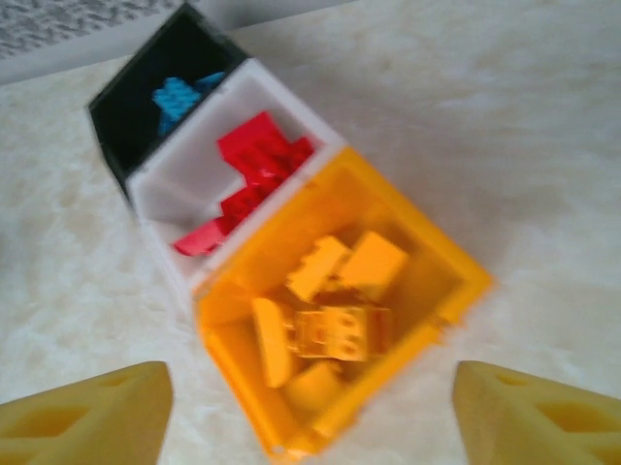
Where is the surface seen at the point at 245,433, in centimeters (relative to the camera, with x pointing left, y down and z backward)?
(5.1, 15.3, -29.4)

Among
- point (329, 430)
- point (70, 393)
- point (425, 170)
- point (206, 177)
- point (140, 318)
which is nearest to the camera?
point (70, 393)

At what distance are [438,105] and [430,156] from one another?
0.046 metres

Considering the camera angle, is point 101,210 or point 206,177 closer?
point 206,177

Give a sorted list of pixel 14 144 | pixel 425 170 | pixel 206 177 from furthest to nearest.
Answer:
pixel 14 144
pixel 206 177
pixel 425 170

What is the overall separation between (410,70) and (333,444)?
30.6 cm

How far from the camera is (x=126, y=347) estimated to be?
1.193 feet

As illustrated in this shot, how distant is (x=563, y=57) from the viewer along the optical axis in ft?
0.926

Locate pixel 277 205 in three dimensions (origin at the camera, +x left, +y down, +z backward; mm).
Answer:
(21, -20, -247)

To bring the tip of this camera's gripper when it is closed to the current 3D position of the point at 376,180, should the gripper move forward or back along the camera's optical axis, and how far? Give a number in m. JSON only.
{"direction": "forward", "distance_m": 0.133}

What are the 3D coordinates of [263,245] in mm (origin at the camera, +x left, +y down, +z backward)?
(30, 6, -246)

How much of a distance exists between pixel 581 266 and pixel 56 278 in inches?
19.72

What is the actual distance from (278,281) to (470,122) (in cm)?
19.3

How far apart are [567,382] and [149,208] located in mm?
330

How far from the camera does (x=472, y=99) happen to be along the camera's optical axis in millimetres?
301

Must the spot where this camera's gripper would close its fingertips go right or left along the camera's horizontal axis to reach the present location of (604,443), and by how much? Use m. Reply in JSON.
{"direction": "right", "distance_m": 0.044}

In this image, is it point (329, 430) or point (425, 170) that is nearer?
point (329, 430)

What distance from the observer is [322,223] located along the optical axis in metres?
0.272

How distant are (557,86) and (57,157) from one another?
56.2cm

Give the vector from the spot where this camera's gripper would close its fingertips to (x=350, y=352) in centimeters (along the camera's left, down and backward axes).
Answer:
(-2.3, 3.4, -13.5)

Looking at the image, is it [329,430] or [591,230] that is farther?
[591,230]

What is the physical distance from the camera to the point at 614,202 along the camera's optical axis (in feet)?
0.798

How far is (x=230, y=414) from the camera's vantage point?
0.996 feet

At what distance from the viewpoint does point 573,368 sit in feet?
0.744

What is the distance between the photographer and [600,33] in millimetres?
277

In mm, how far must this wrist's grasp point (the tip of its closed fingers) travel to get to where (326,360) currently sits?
184

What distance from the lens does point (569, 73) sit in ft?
0.909
